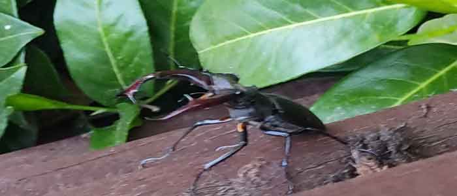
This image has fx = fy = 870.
[INFO] farther one between the spot at pixel (130, 2) and the spot at pixel (303, 151): The spot at pixel (130, 2).
[INFO] the green leaf @ (47, 104) z distance from camera: 30.4 centimetres.
[INFO] depth of the spot at pixel (436, 123): 26.2 centimetres.
[INFO] the spot at pixel (327, 112) range from camera: 29.7 centimetres.
[INFO] the spot at pixel (327, 112) ↔ the green leaf @ (47, 104) distance: 9.8 centimetres.
